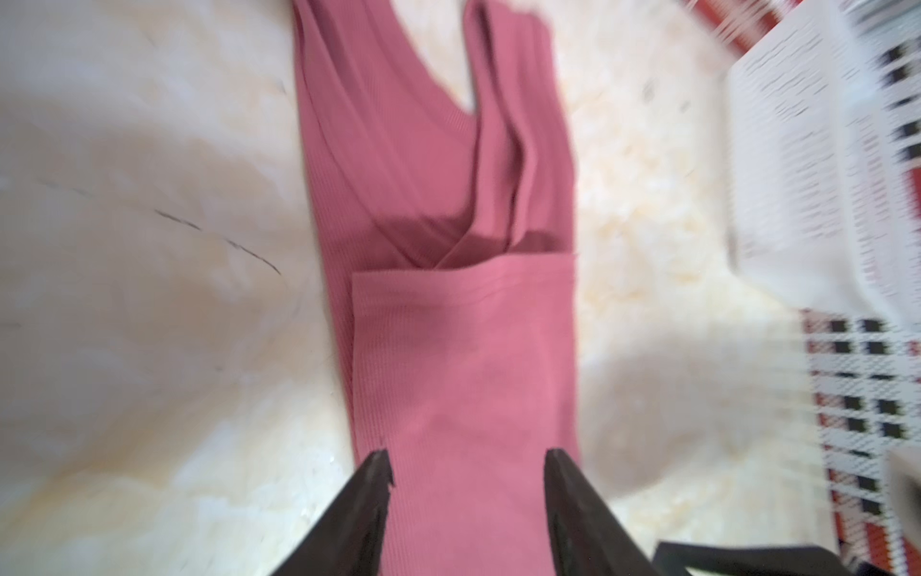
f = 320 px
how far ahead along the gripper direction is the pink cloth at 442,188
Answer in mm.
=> ~134 mm
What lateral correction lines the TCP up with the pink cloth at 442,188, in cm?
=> 1.2 cm to the left
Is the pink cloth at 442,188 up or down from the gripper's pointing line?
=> up
